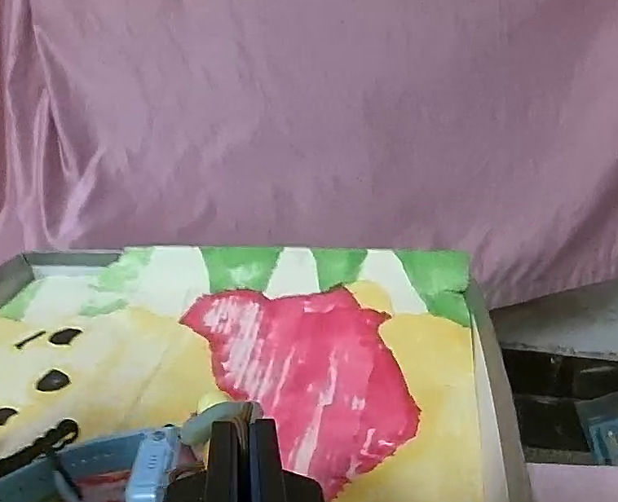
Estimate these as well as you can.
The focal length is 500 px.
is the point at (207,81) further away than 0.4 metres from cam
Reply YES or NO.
YES
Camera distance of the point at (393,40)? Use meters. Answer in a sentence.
It's roughly 0.790 metres from the lens.
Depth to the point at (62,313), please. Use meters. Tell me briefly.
0.326 metres, roughly.
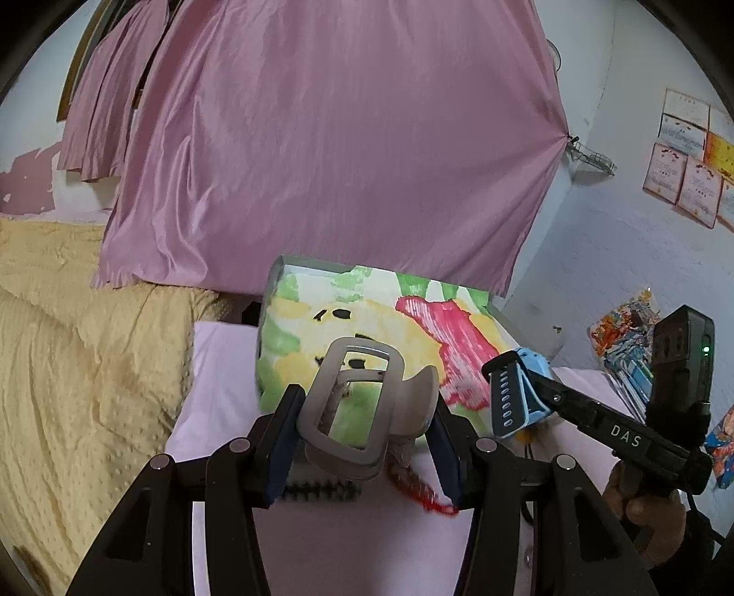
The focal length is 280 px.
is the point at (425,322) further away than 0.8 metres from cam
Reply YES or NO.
NO
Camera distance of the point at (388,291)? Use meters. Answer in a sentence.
It's roughly 0.376 metres from the lens.
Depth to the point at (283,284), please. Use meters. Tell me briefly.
0.319 metres, roughly.
